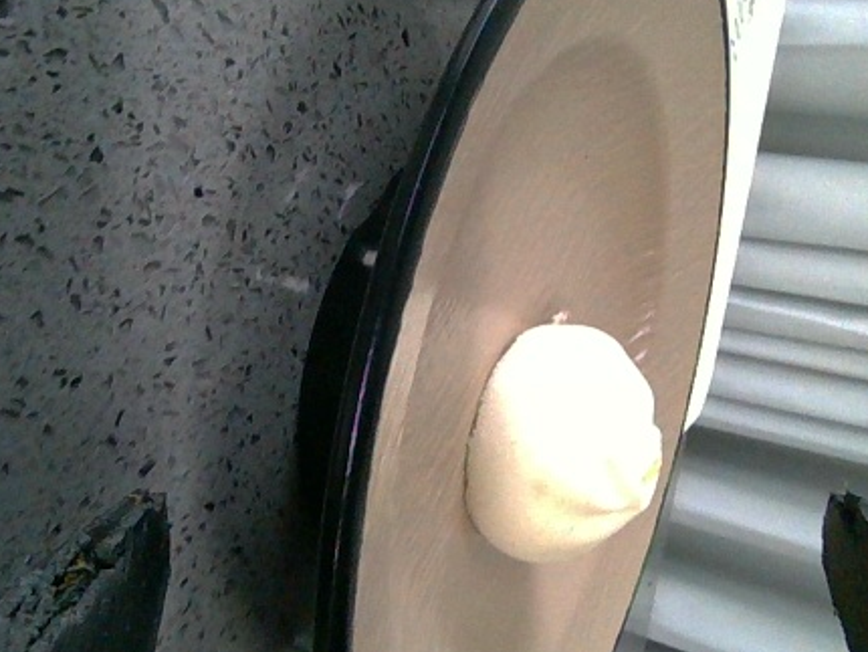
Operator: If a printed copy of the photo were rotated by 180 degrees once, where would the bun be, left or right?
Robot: left
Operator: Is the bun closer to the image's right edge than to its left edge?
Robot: yes
